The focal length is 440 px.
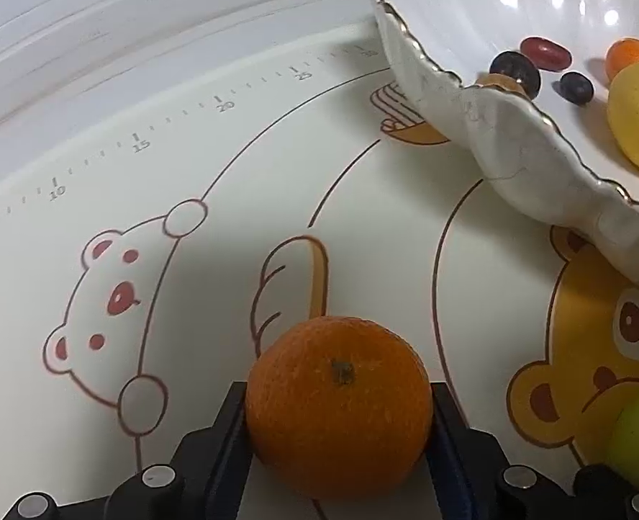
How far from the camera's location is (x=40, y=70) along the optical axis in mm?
244

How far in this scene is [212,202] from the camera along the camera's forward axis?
17.9 centimetres

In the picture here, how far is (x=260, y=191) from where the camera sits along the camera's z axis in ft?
0.594

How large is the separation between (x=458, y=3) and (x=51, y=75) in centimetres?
27.3

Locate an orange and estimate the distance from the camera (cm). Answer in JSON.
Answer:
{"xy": [338, 415], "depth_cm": 8.9}

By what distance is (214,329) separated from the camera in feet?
0.471

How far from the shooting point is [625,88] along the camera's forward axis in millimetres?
156

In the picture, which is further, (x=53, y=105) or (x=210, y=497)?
(x=53, y=105)

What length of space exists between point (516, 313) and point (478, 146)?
0.059 meters

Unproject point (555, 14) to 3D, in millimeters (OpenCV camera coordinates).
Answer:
(158, -171, 237)

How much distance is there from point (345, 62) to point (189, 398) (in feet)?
0.681

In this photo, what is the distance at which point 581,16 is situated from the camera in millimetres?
235

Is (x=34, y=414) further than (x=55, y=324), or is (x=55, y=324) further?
(x=55, y=324)

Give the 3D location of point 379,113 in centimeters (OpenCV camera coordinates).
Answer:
(3.0, -7.4, 21.3)

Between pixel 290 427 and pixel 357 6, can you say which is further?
pixel 357 6

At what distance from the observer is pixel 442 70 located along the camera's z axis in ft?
0.410

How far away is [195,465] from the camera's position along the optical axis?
82mm

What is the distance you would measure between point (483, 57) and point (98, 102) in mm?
233
